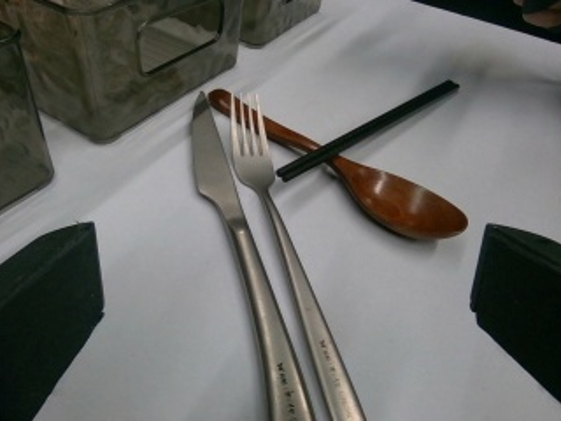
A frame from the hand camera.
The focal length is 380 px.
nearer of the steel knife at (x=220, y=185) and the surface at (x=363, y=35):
the steel knife at (x=220, y=185)
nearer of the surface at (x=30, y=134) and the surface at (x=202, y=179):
the surface at (x=30, y=134)
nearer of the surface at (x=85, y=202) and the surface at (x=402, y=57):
the surface at (x=85, y=202)
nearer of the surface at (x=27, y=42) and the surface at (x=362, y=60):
the surface at (x=27, y=42)
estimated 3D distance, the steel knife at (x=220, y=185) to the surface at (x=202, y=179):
1.0 cm
